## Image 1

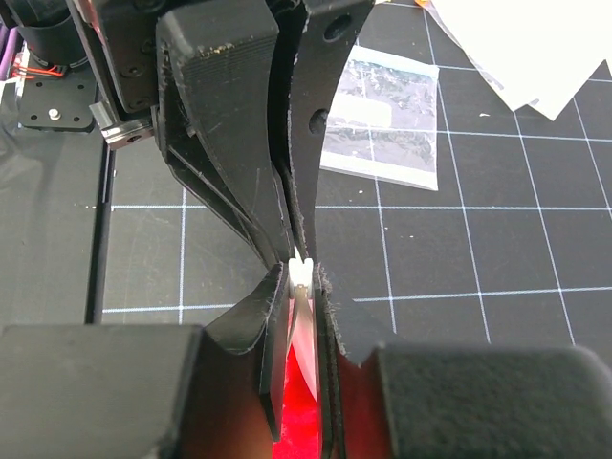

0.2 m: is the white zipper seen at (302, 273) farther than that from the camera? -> No.
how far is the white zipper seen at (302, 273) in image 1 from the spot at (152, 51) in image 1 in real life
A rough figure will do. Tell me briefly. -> Close to 0.09 m.
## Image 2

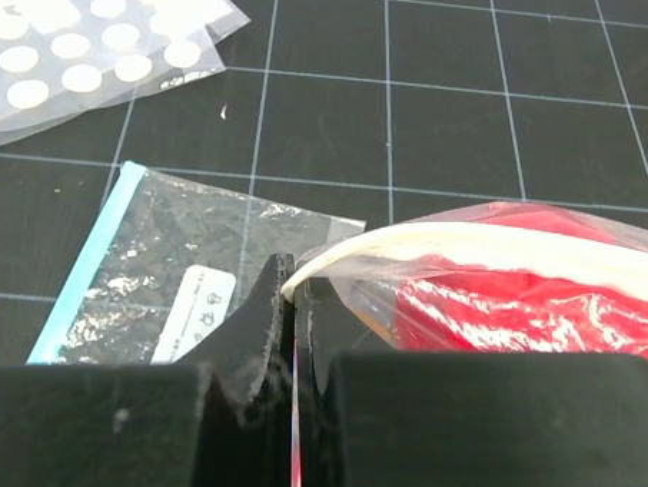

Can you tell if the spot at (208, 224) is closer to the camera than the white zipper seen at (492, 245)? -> No.
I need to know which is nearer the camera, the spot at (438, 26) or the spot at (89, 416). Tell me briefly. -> The spot at (89, 416) is in front.
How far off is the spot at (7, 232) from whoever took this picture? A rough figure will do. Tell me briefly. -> About 0.37 m.
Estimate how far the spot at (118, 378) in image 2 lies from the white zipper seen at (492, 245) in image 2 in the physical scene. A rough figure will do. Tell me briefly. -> About 0.12 m.
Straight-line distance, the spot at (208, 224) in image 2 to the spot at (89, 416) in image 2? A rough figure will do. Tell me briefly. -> Roughly 0.37 m.
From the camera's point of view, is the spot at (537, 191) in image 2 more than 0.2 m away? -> Yes.
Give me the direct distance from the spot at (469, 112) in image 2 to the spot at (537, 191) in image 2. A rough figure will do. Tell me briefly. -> 0.09 m or so.
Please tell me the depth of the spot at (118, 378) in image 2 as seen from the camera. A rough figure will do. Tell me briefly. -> It's 0.03 m away.
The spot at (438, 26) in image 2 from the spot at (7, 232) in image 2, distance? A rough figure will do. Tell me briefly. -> I'd say 0.40 m.
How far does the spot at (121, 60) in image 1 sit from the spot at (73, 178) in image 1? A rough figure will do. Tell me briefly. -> ~0.35 m
